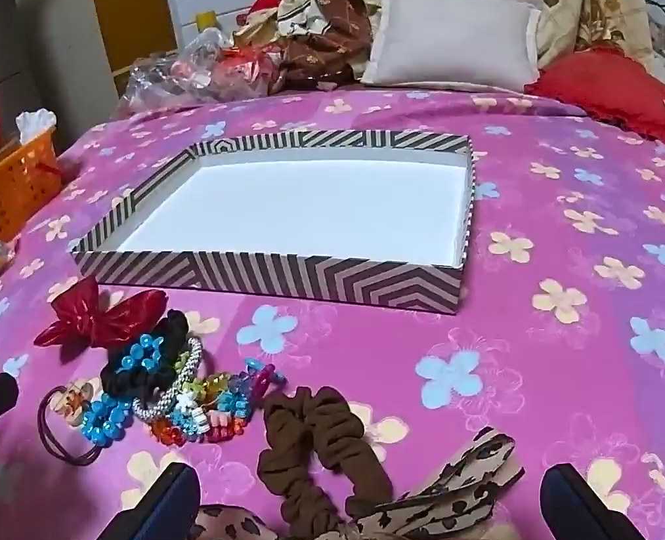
the surface at (276,269)-the surface at (136,213) closer to camera ... the surface at (276,269)
the surface at (357,508)-the surface at (227,430) closer to camera ... the surface at (357,508)
the surface at (157,115)-the surface at (16,352) closer to camera ... the surface at (16,352)
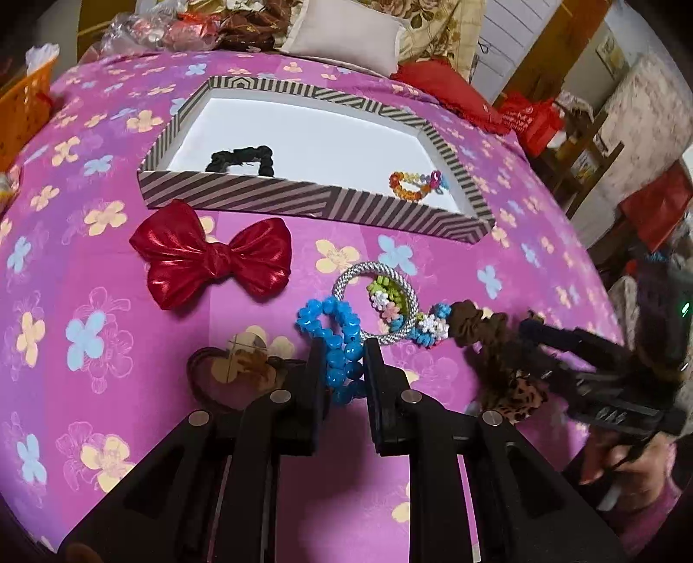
the surface at (351,229)-the surface at (472,179) closer to camera ... the surface at (351,229)
the surface at (542,121)-the surface at (287,218) closer to camera ... the surface at (287,218)
the surface at (482,189)-the surface at (313,357) closer to camera ... the surface at (313,357)
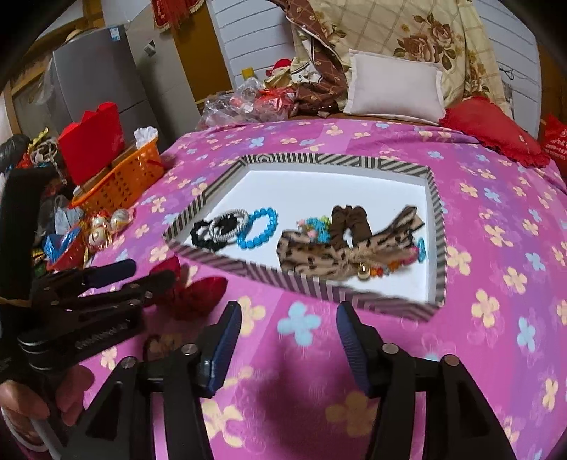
the surface at (114,320)-the surface at (190,315) closer to camera ... the surface at (114,320)
the surface at (344,262)-the surface at (310,362) closer to camera ... the surface at (310,362)
the surface at (330,106)-the surface at (253,270) closer to camera ... the surface at (253,270)
